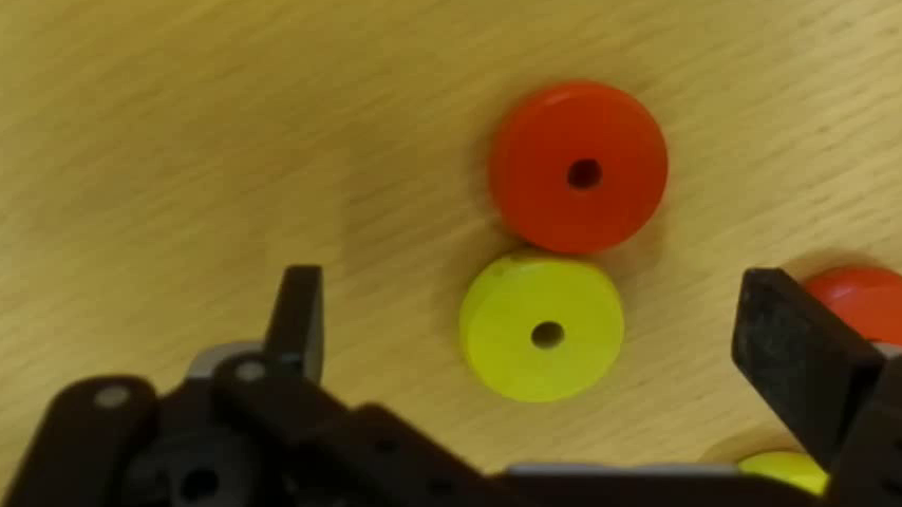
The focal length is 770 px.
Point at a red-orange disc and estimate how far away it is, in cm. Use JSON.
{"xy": [580, 214], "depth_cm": 16.2}
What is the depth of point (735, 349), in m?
0.161
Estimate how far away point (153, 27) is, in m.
0.154
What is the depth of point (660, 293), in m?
0.182
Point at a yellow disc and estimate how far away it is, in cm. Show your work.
Location: (541, 374)
Edge pixels: (458, 329), (624, 329)
Size in the image = 624 - 458 = 166 px
Physical size ≈ 3.7 cm
Depth = focal length × physical size / size in the image = 770 × 3.7 / 166 = 17.2 cm
